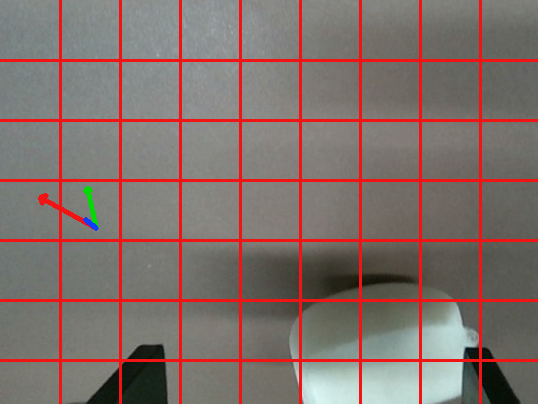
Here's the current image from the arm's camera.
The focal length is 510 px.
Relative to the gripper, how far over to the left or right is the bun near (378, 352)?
0.8 inches right.

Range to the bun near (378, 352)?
Around 6.6 inches.

